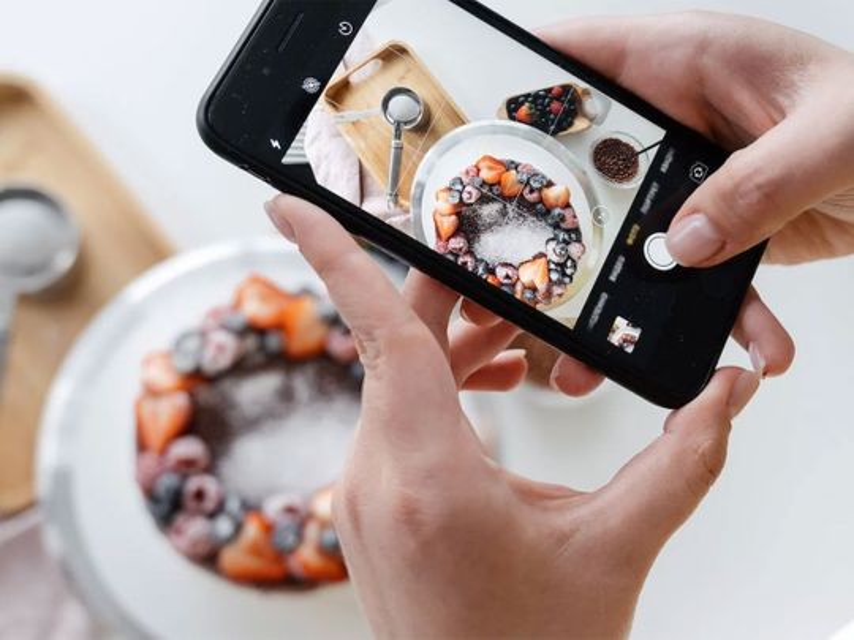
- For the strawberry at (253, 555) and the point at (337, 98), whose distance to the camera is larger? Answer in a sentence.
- The strawberry at (253, 555) is deeper.
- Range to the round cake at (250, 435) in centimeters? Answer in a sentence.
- I'd say 89.2 centimetres.
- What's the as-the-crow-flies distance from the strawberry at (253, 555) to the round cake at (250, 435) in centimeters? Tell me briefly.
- Around 7.8 centimetres.
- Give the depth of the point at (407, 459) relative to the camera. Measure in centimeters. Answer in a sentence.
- That's 62.1 centimetres.
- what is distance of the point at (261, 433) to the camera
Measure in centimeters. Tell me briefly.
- Looks like 89.0 centimetres.
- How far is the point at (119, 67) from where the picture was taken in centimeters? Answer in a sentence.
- It's about 98.7 centimetres away.
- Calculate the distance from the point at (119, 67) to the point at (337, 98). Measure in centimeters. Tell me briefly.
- ~36.2 centimetres
